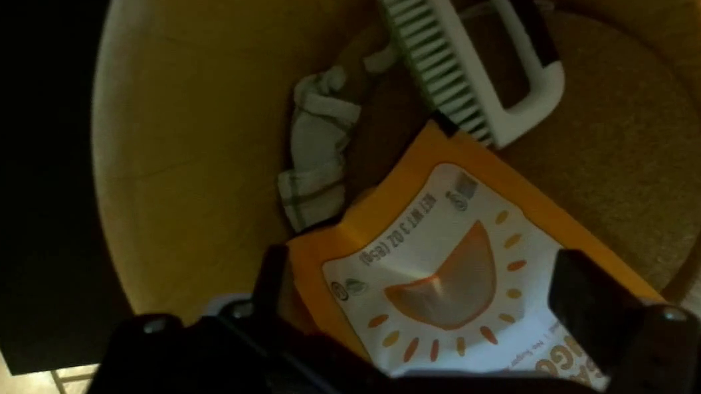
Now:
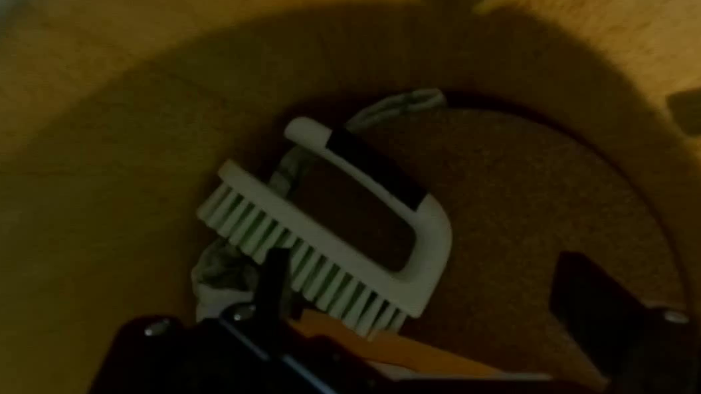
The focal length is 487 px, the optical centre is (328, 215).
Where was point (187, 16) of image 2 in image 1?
out of view
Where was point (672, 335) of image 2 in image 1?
on the gripper
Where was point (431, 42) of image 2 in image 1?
out of view
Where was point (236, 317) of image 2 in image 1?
on the gripper
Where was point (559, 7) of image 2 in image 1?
out of view
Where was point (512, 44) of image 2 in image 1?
out of view
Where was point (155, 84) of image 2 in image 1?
out of view
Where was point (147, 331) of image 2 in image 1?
on the gripper
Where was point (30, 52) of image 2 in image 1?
out of view
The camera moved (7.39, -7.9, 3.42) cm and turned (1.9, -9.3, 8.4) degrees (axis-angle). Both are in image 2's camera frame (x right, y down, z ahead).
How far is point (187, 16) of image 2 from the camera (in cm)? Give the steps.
In image 1: out of view, so can't triangulate
Depth by eye ~ 13.0 cm
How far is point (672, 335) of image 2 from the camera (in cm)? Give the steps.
In image 1: it moves with the camera, so can't triangulate
Depth by eye ~ 10.8 cm
